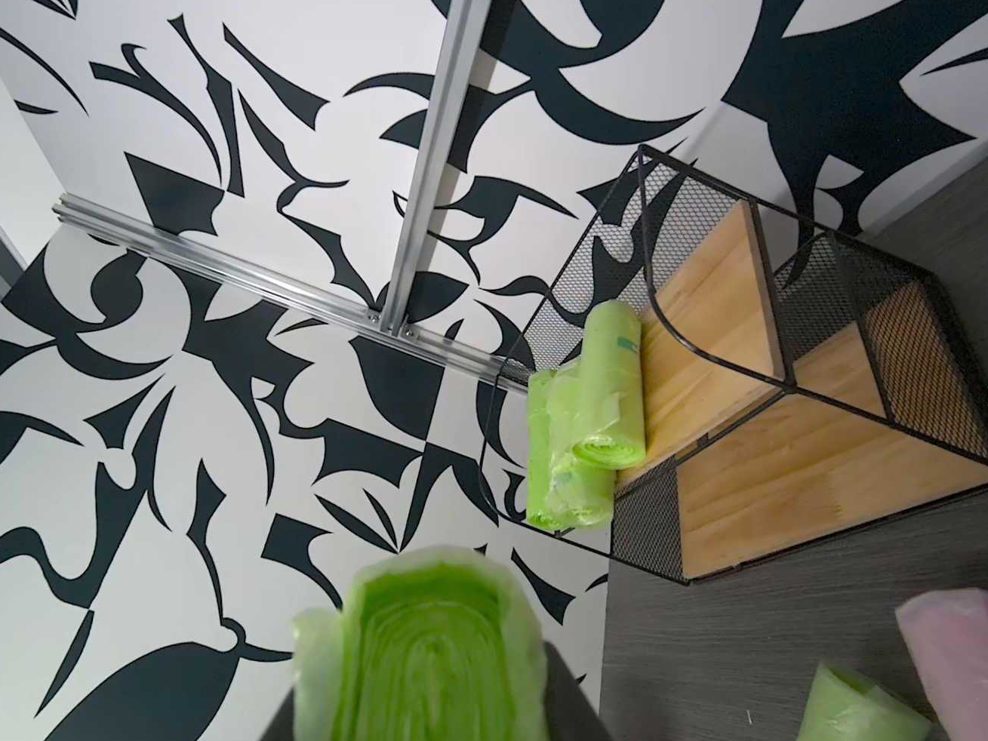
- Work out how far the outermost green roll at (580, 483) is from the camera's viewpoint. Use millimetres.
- That's 403 millimetres.
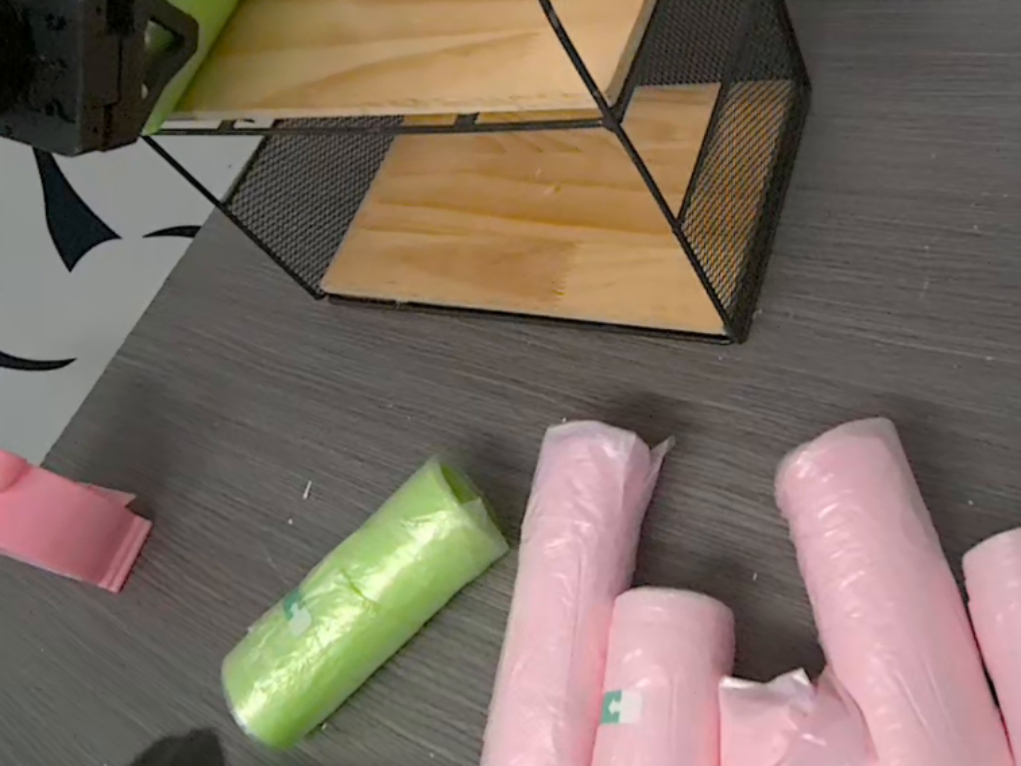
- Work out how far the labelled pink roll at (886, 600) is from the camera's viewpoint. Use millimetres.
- That's 320 millimetres.
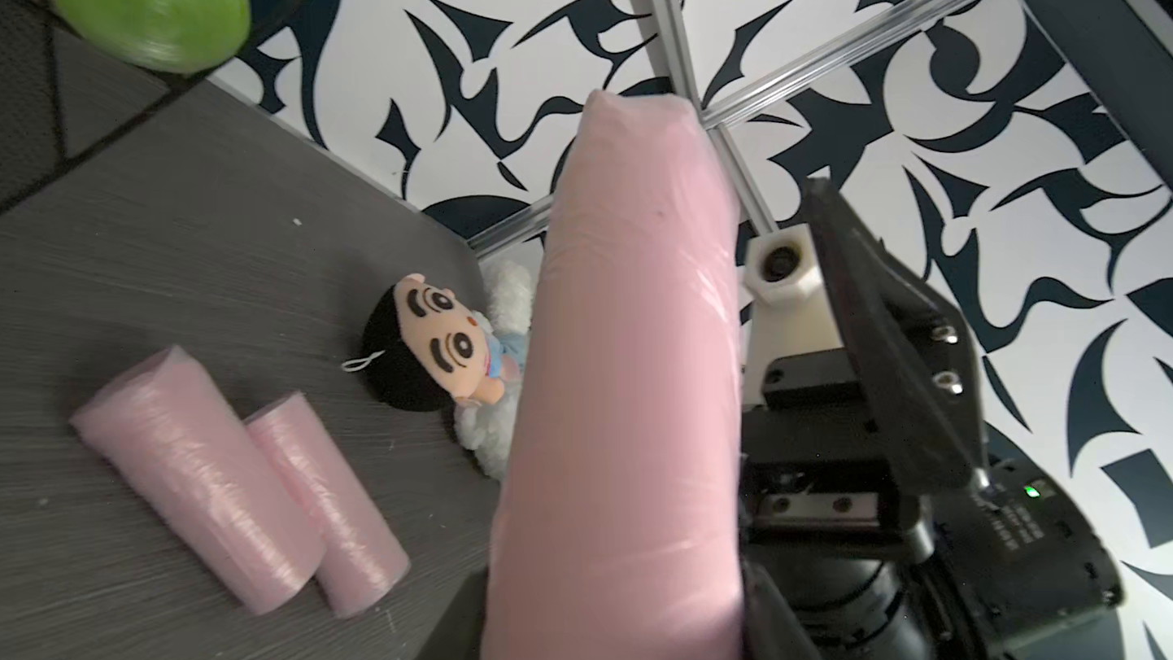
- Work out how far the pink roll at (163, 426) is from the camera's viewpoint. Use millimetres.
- That's 274 millimetres.
